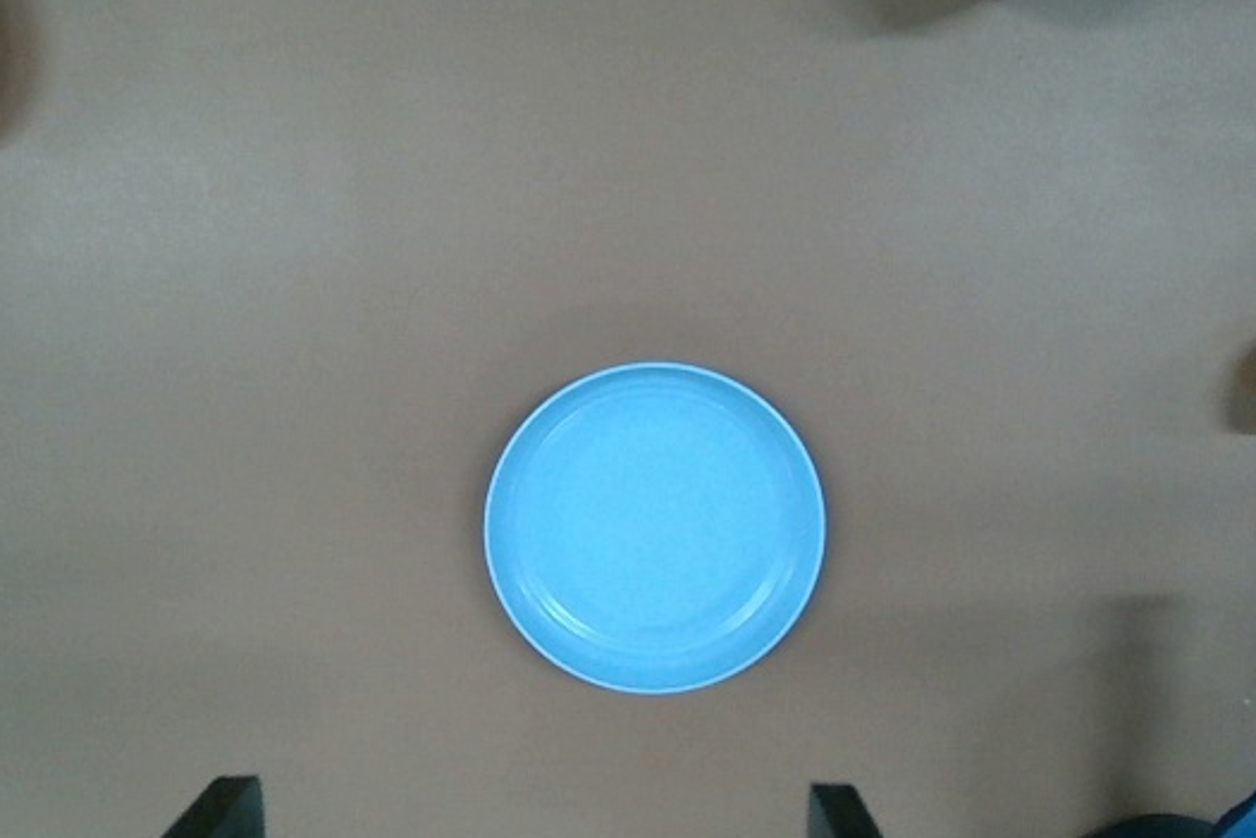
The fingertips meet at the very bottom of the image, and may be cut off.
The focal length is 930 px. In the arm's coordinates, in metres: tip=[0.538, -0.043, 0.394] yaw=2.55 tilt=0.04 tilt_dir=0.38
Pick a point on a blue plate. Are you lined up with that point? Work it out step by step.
Blue plate: at (655, 526)
Going straight down, the gripper lands at: (596, 471)
Error right in the picture ≈ 0.035 m
Error up in the picture ≈ -0.033 m
Picture right, in the arm's axes = (cos(yaw), sin(yaw)) = (cos(2.55), sin(2.55)) = (-0.830, 0.558)
Picture up, in the arm's axes = (-sin(yaw), cos(yaw)) = (-0.558, -0.830)
Move = error right * picture right + error up * picture up = 0.035 * (-0.830, 0.558) + (-0.033) * (-0.558, -0.830) = (-0.011, 0.047) m
Goal = tip + move = (0.538, -0.043) + (-0.011, 0.047) = (0.527, 0.004) m
Distance to move = sqrt((-0.011)^2 + 0.047^2) = 0.048 m
Lined up (within 0.02 m)? 0.048 >= 0.02, so no
